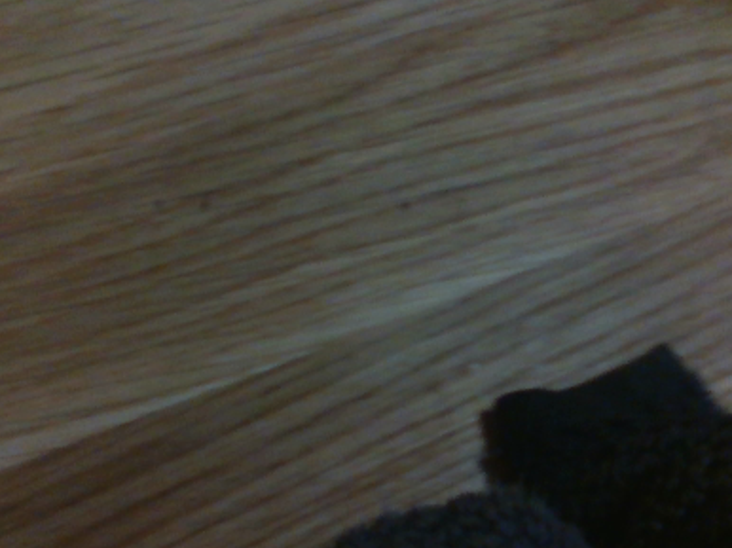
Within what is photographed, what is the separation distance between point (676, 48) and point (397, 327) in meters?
0.083

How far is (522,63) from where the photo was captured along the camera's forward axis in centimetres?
23.8

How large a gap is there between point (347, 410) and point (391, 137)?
0.186 feet

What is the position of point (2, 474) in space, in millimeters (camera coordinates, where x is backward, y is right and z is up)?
(-210, -66, -37)

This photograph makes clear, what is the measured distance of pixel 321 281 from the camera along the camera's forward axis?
0.222m

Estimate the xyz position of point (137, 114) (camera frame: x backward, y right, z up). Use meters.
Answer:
(-0.234, -0.046, 0.032)

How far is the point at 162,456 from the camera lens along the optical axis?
0.211 meters

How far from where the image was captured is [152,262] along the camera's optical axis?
0.734 feet

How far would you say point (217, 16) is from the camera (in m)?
0.241

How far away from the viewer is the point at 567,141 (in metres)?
0.232

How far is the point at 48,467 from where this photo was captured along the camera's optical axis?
0.211 m

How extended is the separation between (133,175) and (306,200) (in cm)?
3.5

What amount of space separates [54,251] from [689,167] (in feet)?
0.413

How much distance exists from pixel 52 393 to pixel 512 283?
3.53 inches

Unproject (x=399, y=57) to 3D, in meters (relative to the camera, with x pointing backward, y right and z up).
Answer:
(-0.238, 0.007, 0.044)

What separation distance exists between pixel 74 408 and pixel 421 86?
0.094 m

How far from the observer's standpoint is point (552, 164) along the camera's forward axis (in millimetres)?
230

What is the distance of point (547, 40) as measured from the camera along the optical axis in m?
0.239
